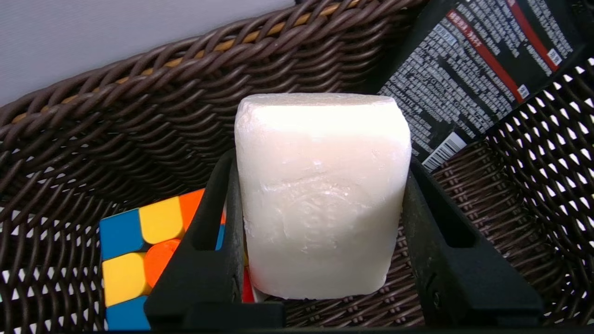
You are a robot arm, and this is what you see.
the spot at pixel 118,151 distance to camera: 5in.
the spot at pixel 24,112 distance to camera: 4in.
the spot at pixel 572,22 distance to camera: 5in.
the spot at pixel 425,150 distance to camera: 5in.
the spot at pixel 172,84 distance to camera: 4in.
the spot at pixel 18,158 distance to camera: 5in.
